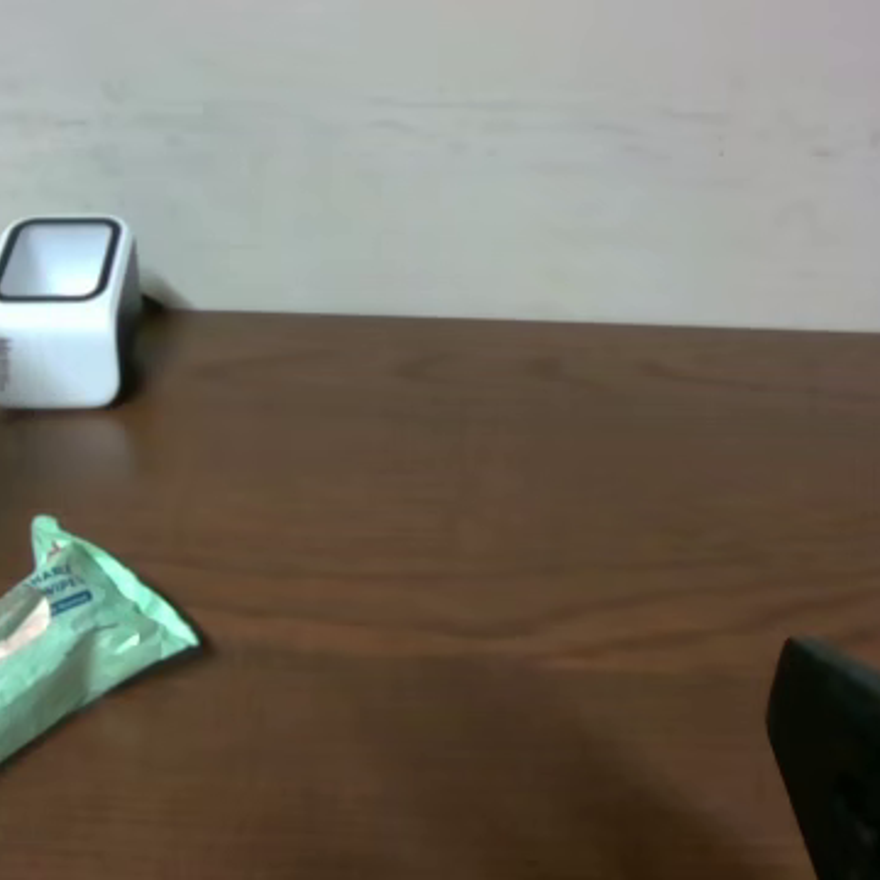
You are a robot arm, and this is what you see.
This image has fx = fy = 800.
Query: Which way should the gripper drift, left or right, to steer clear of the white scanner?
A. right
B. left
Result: A
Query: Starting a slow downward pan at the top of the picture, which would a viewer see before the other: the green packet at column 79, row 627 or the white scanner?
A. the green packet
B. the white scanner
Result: B
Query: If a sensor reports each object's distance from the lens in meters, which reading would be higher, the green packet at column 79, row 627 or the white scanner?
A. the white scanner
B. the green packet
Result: A
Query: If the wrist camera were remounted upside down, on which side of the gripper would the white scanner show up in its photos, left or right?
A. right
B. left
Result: A
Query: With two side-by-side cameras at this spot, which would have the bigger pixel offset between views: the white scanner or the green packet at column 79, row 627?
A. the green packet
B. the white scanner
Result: A
